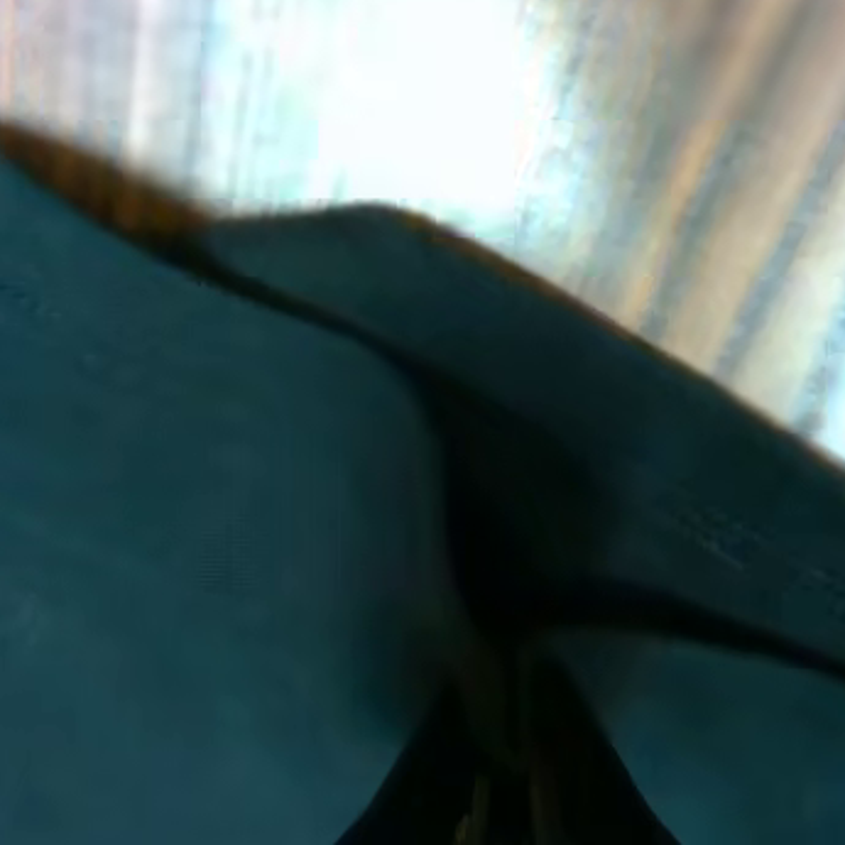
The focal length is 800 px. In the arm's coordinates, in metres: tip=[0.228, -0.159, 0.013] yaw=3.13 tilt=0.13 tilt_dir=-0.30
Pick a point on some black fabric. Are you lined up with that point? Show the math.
Black fabric: at (260, 542)
Spot straight below the gripper: (524, 592)
Error right in the image ≈ -0.040 m
Error up in the image ≈ 0.004 m
Image right, in the arm's axes = (cos(yaw), sin(yaw)) = (cos(3.13), sin(3.13)) = (-1.000, 0.012)
Image up, in the arm's axes = (-sin(yaw), cos(yaw)) = (-0.012, -1.000)
Move = error right · image right + error up · image up = -0.040 · (-1.000, 0.012) + 0.004 · (-0.012, -1.000) = (0.040, -0.004) m
Goal = tip + move = (0.228, -0.159) + (0.040, -0.004) = (0.268, -0.163) m
Distance to move = √(0.040² + (-0.004)²) = 0.040 m
Lined up (within 0.02 m)? 0.040 ≥ 0.02, so no
